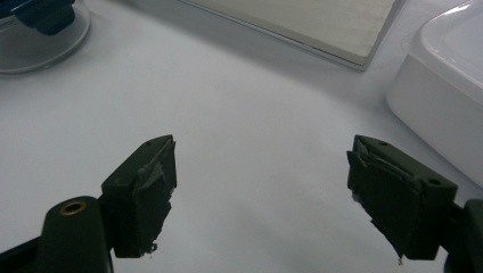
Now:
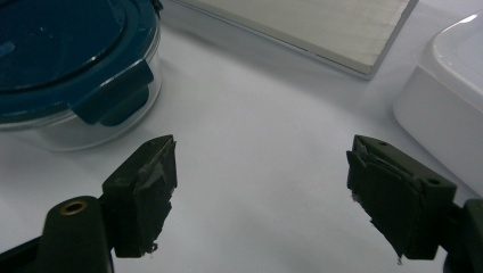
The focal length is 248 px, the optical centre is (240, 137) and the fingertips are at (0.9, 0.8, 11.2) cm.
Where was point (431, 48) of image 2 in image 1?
[419, 36]
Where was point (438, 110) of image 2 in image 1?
[428, 97]
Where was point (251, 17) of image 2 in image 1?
[246, 11]
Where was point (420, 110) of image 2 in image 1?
[412, 98]
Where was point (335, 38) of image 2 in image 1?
[330, 31]
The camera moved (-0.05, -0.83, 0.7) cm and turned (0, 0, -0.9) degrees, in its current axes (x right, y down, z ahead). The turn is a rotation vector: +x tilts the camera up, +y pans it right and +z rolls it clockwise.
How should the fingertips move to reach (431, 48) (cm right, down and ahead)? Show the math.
In image 1: (419, 36)
Lens distortion: small
Without the rotation = (419, 36) rotated by (0, 0, 0.9) degrees = (421, 39)
Disparity in x = 421 − 431 = -10 px
Pixels from centre = 421 − 240 = 181 px
Depth = (focal length × move right − pixels from centre × move ahead) ÷ disparity = (248 × (-0.05) − 181 × 0.7) ÷ (-10) = (-12.4 − 126.7) ÷ (-10) = -139.1 ÷ (-10) = 13.9 cm
Right of the camera = (x − centre x) × depth ÷ focal length = (431 − 240) × 13.9 ÷ 248 = 10.7 cm
Down from the camera = (y − centre y) × depth ÷ focal length = (48 − 137) × 13.9 ÷ 248 = -5.0 cm
Offset = (right, down, depth) − fingertips = (10.7, -5.0, 13.9) − (0.9, 0.8, 11.2) = (9.8, -5.8, 2.7) cm
Would closing now pinch that exact spot? no
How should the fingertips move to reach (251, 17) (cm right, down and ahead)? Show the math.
In image 1: (246, 11)
Lens distortion: small
Without the rotation = (246, 11) rotated by (0, 0, 0.9) degrees = (248, 11)
Disparity in y = 11 − 17 = -6 px, too small to triangulate
Depth by eye ≈ 25.4 cm
Right of the camera = (x − centre x) × depth ÷ focal length = (251 − 240) × 25.4 ÷ 248 = 1.1 cm
Down from the camera = (y − centre y) × depth ÷ focal length = (17 − 137) × 25.4 ÷ 248 = -12.3 cm
Offset = (right, down, depth) − fingertips = (1.1, -12.3, 25.4) − (0.9, 0.8, 11.2) = (0.2, -13.1, 14.2) cm
Would closing now pinch that exact spot? no
